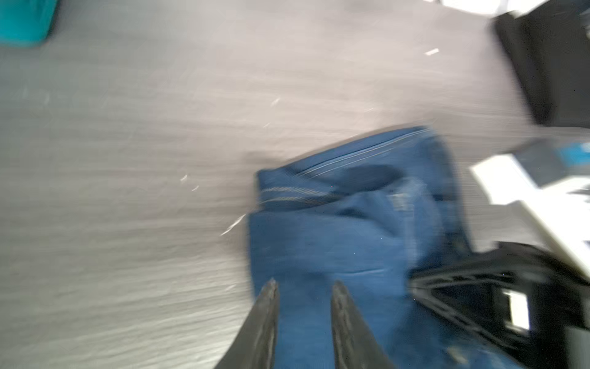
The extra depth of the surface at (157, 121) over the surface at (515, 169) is 0.031 m.
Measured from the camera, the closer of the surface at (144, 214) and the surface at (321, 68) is the surface at (144, 214).
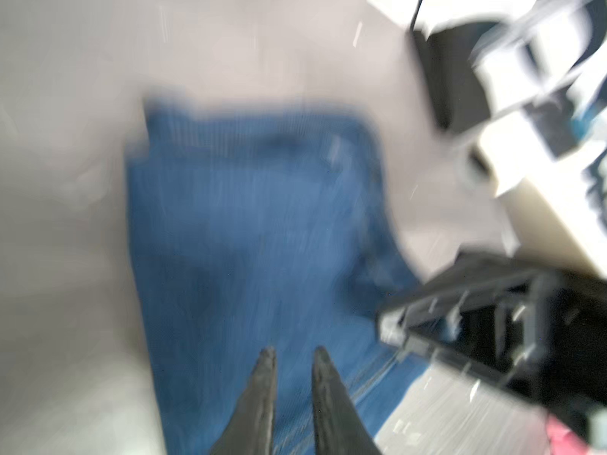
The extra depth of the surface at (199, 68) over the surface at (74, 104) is 0.051 m.
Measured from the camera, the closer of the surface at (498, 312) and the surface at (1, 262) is the surface at (1, 262).
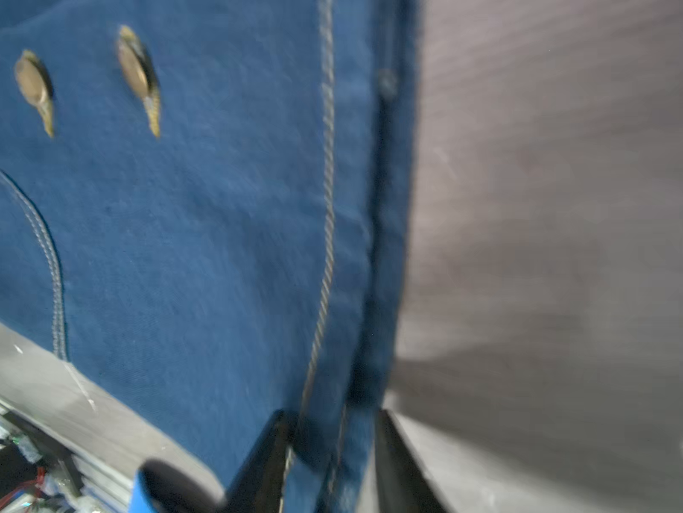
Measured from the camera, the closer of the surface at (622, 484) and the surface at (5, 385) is the surface at (622, 484).
